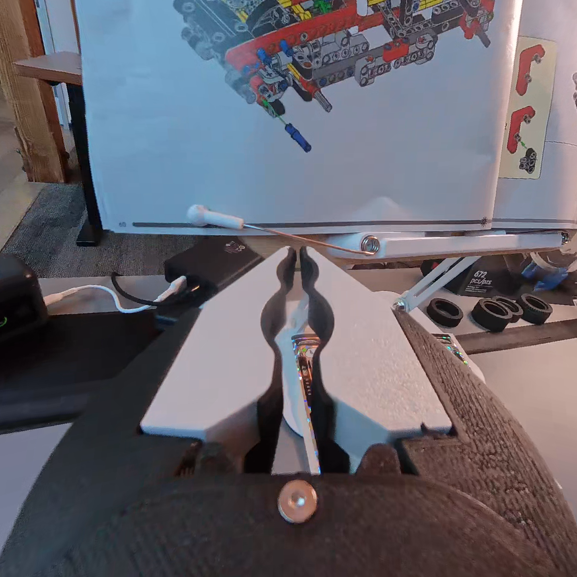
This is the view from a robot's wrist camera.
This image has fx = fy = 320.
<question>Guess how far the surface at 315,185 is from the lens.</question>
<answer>around 161 millimeters</answer>
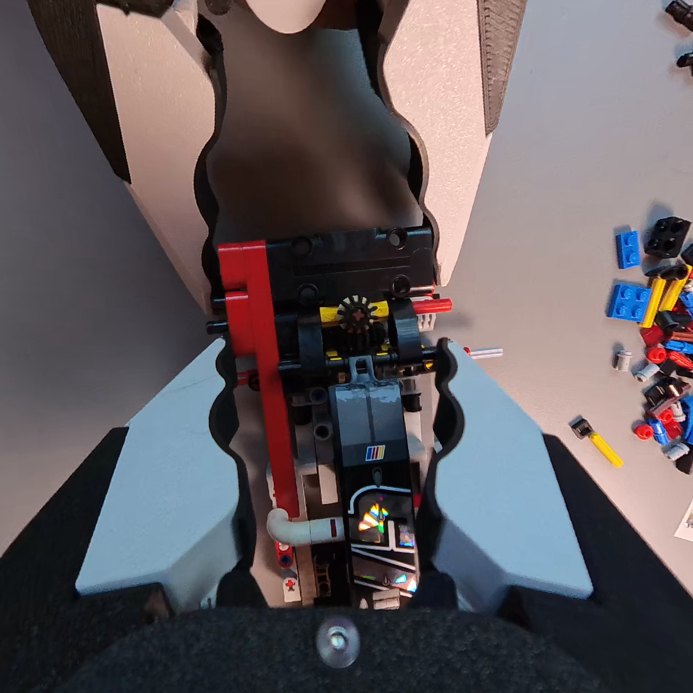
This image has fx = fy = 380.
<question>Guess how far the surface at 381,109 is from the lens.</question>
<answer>around 173 millimeters</answer>
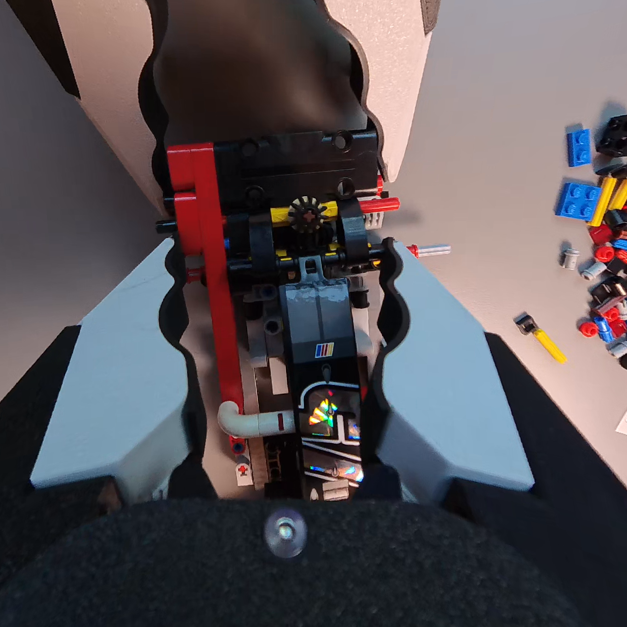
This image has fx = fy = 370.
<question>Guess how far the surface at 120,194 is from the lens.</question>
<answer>around 162 millimeters</answer>
